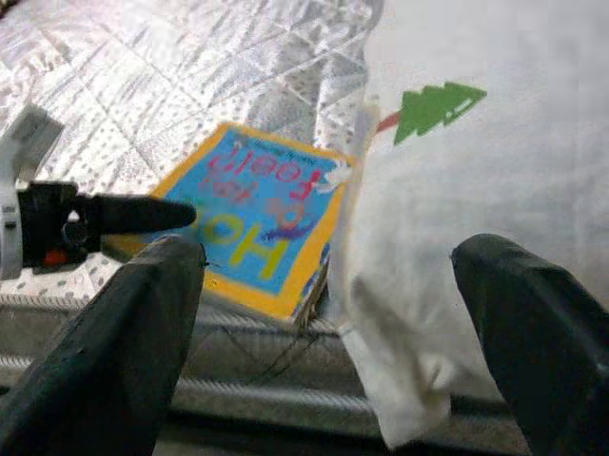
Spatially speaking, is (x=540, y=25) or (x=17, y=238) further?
(x=17, y=238)

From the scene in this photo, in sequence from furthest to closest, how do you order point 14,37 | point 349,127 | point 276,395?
point 14,37
point 349,127
point 276,395

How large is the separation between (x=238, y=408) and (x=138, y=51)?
0.58 m

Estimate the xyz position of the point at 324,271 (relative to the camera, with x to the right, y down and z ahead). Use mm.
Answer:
(14, 34, 290)

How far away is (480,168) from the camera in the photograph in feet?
0.57

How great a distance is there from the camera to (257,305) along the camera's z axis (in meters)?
0.27

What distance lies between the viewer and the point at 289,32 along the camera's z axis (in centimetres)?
56.9

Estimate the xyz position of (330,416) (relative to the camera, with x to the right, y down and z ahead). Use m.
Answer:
(0.022, 0.169, 0.340)

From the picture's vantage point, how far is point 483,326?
0.09 m

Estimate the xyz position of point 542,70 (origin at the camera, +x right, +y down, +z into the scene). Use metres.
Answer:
(0.106, -0.070, 0.172)

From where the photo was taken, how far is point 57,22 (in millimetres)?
844

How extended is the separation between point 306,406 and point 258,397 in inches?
1.57

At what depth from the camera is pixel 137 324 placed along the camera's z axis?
63mm

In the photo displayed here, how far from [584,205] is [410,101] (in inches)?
3.95

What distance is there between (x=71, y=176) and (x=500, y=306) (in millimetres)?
472

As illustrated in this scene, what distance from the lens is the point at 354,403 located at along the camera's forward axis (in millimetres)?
282

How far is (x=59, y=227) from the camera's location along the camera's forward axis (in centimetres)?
24.7

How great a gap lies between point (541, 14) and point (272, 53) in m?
0.41

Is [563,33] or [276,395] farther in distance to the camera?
[276,395]

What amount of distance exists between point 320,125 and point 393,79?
19.2cm

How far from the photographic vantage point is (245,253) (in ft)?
1.00

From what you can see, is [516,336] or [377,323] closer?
[516,336]

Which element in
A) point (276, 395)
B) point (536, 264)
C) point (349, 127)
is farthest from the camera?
point (349, 127)
